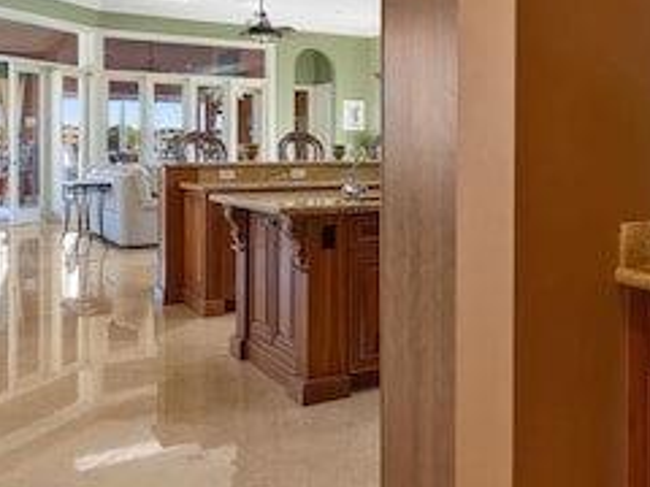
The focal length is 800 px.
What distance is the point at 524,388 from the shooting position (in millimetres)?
1738

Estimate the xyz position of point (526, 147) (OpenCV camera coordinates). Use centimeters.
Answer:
(43, -20, 167)

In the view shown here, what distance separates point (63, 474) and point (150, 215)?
6.79m

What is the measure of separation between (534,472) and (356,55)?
48.2 ft

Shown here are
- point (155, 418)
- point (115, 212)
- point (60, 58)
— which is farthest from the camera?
point (60, 58)

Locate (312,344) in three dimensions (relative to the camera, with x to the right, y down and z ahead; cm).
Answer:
(-2, 47, 401)

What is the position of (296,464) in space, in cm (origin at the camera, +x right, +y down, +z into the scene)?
(-7, 83, 331)

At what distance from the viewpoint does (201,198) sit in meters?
6.02

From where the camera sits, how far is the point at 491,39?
5.59 ft

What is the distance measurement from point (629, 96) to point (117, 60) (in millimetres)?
12826

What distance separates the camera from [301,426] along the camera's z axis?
3728mm

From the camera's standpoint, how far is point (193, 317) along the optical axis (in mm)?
6021

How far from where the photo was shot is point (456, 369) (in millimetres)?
2038

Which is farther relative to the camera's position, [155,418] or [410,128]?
[155,418]

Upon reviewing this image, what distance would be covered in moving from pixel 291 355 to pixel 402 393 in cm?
173

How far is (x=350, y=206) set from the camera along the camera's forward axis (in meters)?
3.96

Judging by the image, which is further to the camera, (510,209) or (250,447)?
(250,447)

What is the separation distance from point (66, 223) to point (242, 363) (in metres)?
8.00

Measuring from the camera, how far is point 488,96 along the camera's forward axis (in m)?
1.73

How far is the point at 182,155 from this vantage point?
1244cm

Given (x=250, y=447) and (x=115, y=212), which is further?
(x=115, y=212)

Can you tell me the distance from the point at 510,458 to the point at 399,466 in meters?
0.84

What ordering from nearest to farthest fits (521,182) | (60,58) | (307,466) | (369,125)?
(521,182) < (307,466) < (60,58) < (369,125)
